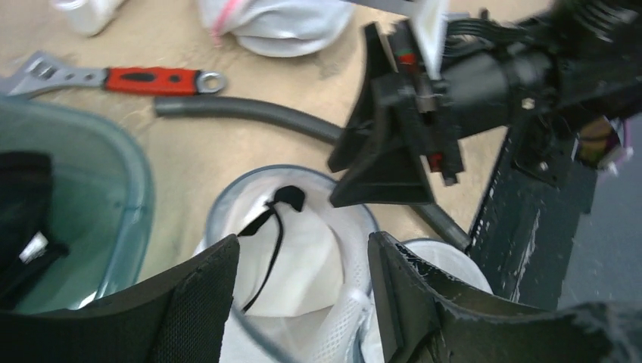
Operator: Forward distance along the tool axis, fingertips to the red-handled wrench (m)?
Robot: About 0.25 metres
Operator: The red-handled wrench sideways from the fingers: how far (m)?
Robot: 0.31 metres left
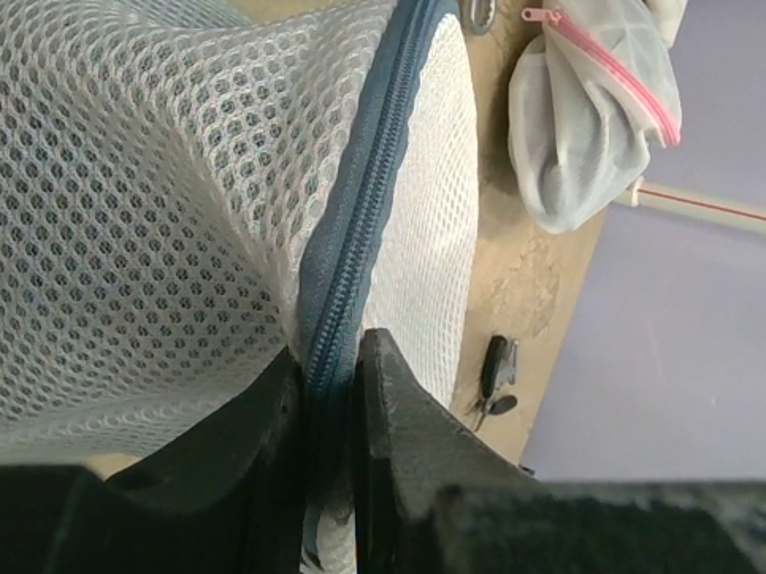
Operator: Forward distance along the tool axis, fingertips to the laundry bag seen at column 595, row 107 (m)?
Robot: About 0.27 metres
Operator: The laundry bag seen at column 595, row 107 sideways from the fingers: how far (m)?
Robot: 0.15 metres right
